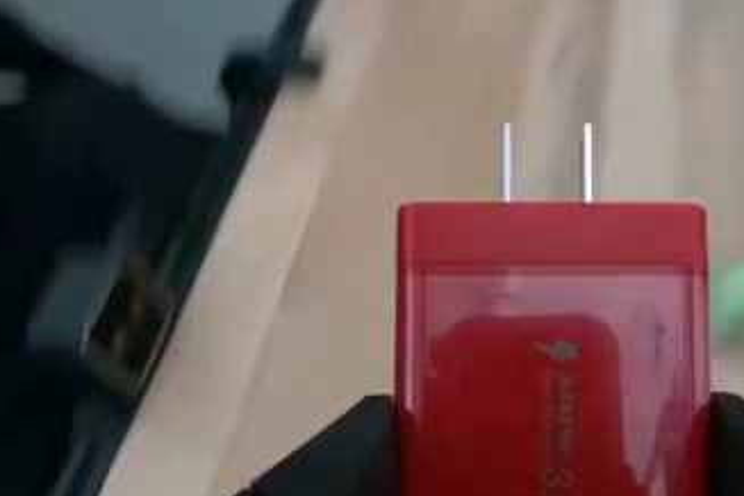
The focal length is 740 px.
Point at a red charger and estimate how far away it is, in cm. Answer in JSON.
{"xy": [547, 397], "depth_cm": 9.7}
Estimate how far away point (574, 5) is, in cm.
44.6
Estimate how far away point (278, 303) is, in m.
0.342
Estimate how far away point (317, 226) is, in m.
0.365
